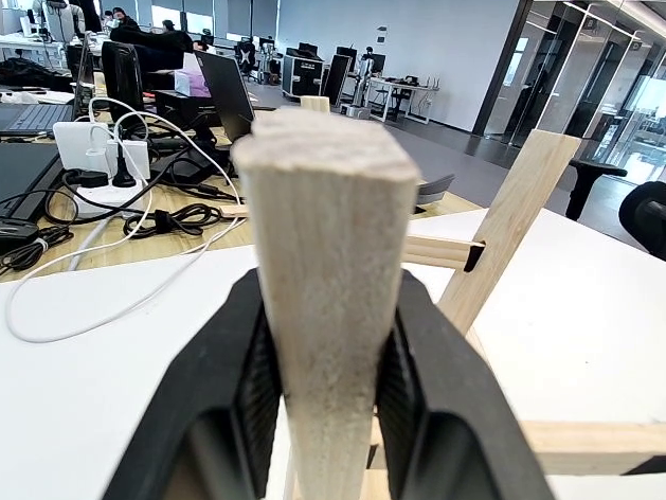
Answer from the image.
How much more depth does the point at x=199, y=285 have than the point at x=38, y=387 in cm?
12.5cm
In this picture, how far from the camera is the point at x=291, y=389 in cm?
7.1cm
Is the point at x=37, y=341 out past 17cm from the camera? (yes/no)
Yes
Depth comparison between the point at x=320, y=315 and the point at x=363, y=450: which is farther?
The point at x=363, y=450
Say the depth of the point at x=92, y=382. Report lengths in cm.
24.7cm
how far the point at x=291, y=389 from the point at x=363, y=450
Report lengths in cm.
3.3cm
